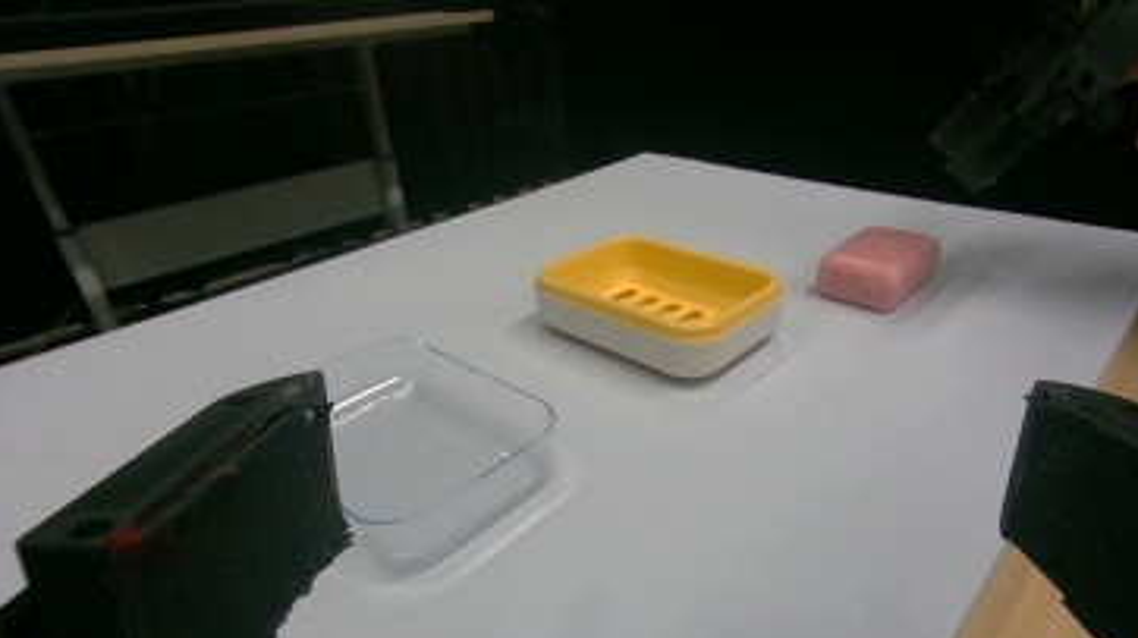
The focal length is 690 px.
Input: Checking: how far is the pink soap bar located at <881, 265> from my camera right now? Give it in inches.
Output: The pink soap bar located at <881, 265> sits about 16.4 in away.
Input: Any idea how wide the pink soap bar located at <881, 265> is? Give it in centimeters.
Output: About 6.9 cm across.
